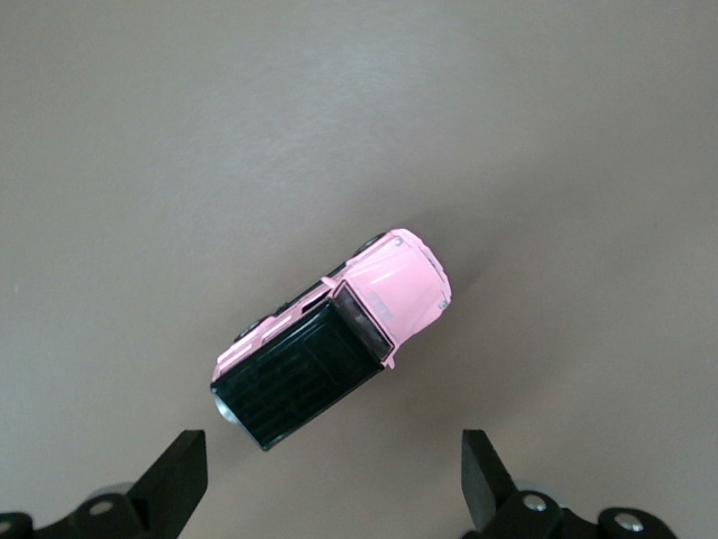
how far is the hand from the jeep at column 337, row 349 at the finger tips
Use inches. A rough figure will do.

approx. 2 inches

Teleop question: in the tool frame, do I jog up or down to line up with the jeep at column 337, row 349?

up

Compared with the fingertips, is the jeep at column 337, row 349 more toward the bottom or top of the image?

top

